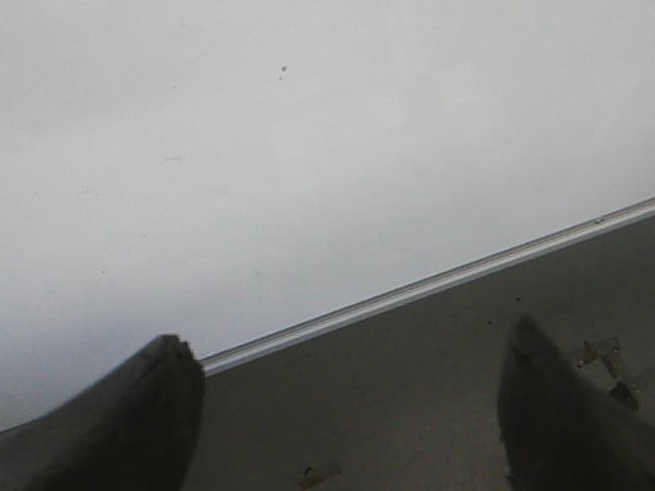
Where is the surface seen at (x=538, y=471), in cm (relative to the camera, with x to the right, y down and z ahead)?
(3.4, 3.6, 9.9)

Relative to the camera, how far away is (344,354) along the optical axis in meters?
1.103

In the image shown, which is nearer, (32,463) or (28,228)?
(32,463)

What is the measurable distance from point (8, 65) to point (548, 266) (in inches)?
40.23

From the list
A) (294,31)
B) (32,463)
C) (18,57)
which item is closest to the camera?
(32,463)

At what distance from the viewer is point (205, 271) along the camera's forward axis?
0.385 meters

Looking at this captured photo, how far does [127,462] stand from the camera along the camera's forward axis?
3.52 inches

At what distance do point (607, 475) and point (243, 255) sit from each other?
0.320 m

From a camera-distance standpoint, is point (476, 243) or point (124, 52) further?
point (476, 243)

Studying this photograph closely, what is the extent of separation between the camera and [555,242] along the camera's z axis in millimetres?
456

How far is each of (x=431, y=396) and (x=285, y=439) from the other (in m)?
0.259

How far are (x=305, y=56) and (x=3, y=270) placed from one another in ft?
0.649

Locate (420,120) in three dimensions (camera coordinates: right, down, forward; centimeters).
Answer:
(5.4, -7.2, 35.8)

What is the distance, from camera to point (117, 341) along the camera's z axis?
0.400 meters

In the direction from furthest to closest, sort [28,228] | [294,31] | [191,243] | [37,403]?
1. [37,403]
2. [191,243]
3. [28,228]
4. [294,31]

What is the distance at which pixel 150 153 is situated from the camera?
0.325 m

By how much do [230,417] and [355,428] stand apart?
21.4 centimetres

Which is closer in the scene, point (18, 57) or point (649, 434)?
point (649, 434)

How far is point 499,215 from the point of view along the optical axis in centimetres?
42.5

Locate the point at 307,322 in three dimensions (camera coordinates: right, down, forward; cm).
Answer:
(-1.4, 5.4, 44.1)

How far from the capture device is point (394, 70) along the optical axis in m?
0.334

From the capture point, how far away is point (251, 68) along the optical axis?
312 millimetres

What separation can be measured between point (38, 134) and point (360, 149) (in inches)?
6.53
